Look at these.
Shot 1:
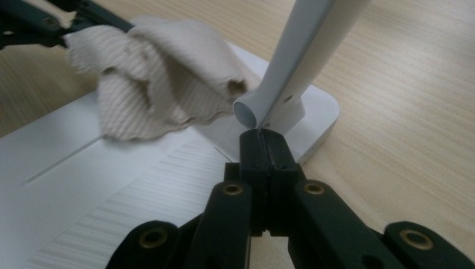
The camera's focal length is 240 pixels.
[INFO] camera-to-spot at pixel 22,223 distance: 10.0 cm.
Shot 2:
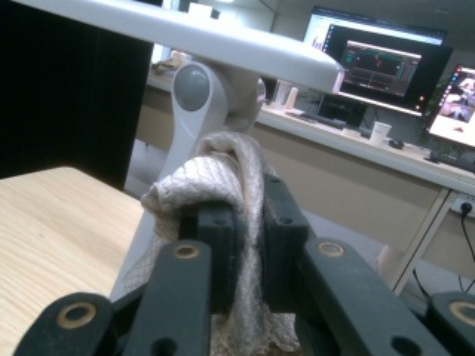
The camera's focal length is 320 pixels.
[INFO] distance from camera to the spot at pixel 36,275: 37.8 cm.
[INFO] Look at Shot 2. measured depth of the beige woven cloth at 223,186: 8.4 cm.
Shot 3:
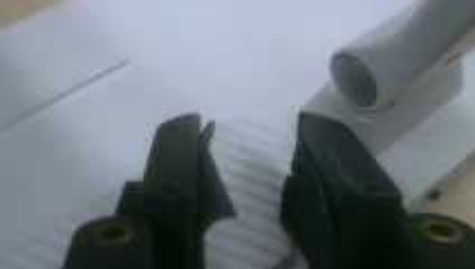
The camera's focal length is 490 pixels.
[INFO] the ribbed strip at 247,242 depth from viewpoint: 10.9 cm.
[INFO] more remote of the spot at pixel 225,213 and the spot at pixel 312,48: The spot at pixel 312,48.
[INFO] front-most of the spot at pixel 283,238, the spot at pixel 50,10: The spot at pixel 283,238.
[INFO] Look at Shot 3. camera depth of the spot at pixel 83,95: 13.8 cm.
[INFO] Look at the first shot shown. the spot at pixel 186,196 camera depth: 10.4 cm.
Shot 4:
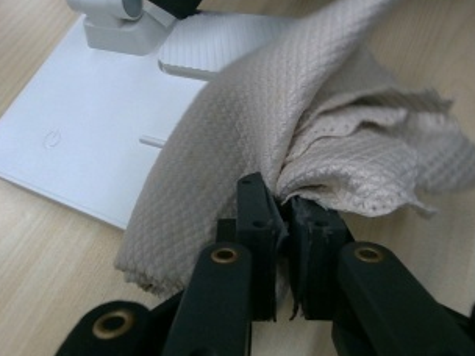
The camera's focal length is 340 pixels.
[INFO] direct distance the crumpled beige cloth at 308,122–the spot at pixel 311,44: 2.0 cm.
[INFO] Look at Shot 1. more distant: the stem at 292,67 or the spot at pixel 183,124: The spot at pixel 183,124.
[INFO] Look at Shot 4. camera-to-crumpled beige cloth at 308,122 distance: 9.0 cm.
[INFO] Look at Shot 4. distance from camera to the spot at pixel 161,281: 9.5 cm.
